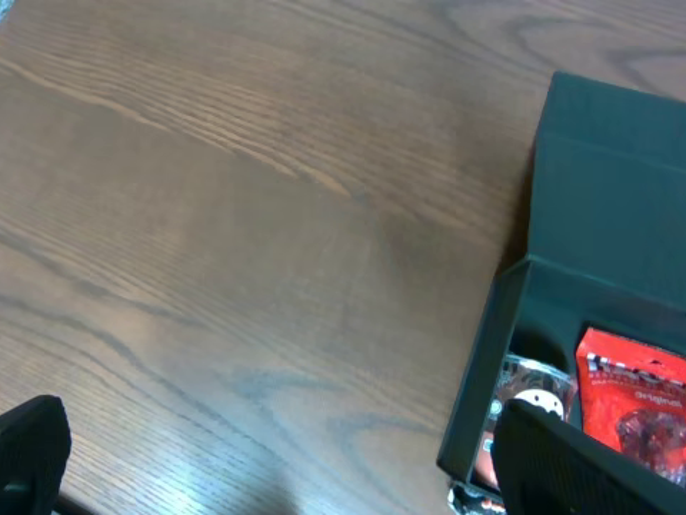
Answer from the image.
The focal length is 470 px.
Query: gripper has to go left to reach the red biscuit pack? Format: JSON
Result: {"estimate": false}
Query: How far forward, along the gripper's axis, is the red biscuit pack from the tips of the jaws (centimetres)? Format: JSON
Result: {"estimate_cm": 21.2}
